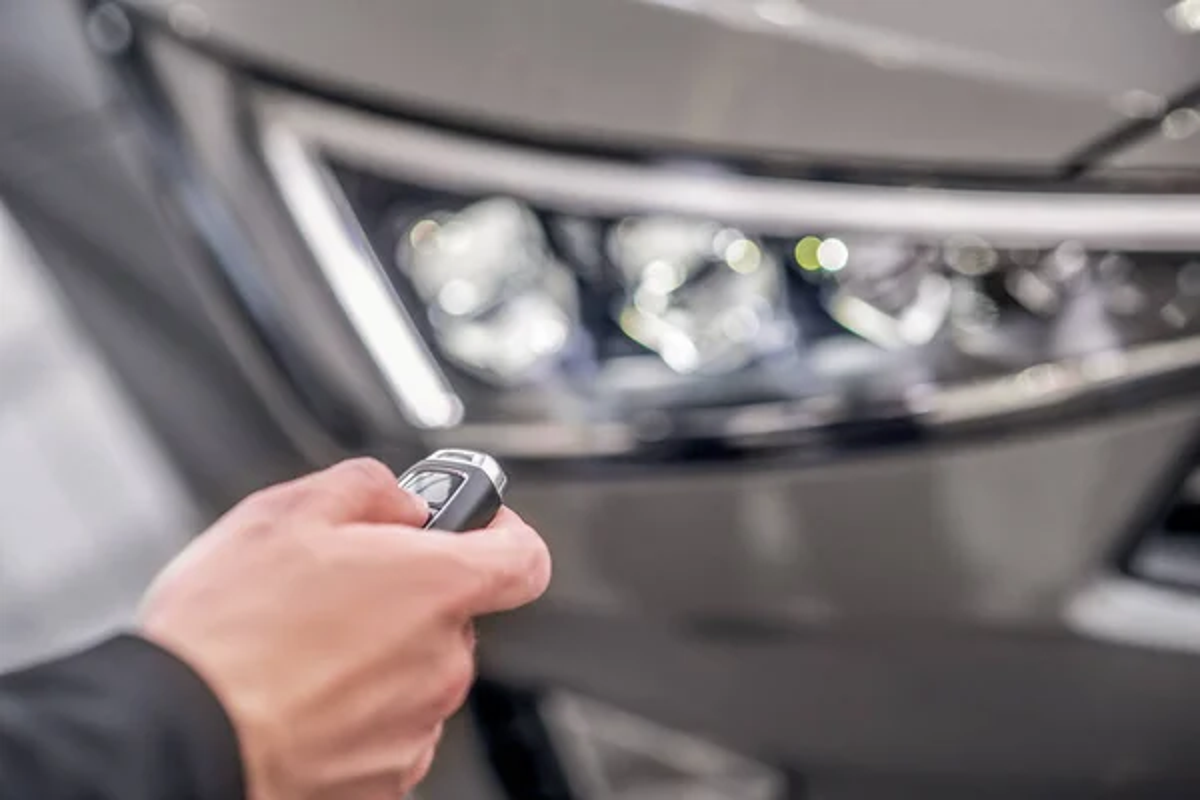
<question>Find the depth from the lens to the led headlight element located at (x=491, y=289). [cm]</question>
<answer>Roughly 97 centimetres.</answer>
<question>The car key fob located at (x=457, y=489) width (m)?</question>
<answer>Looks like 0.03 metres.</answer>
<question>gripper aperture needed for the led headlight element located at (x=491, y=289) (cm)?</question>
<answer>5 centimetres or so.</answer>
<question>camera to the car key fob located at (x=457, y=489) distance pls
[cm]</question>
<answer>Approximately 80 centimetres.</answer>
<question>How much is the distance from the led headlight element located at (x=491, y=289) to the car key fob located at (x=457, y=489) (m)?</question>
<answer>I'd say 0.19 metres.</answer>
